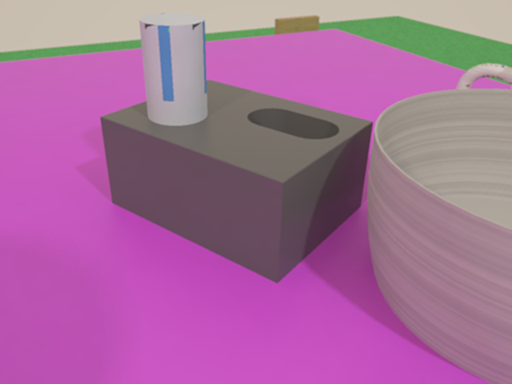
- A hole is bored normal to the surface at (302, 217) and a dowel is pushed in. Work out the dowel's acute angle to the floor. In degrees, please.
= 0
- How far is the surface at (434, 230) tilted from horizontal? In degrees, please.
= 88
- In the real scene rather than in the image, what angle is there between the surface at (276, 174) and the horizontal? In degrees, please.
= 1
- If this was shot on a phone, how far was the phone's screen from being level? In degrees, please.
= 60
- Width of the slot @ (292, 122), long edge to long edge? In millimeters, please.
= 31
